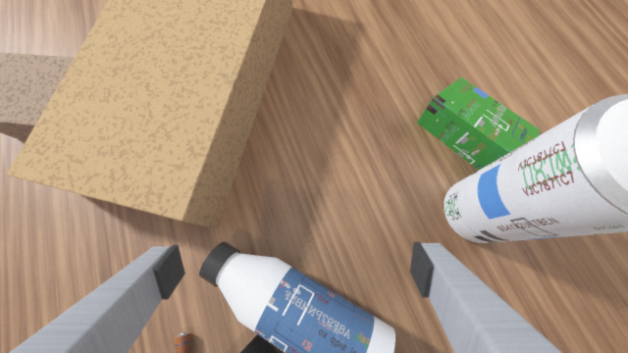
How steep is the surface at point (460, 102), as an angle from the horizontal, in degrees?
31°

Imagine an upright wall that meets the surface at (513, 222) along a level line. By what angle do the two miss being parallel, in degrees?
0°

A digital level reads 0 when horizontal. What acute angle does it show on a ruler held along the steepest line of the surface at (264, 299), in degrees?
3°

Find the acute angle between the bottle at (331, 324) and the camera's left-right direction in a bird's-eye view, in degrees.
29°

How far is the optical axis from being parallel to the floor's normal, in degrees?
17°

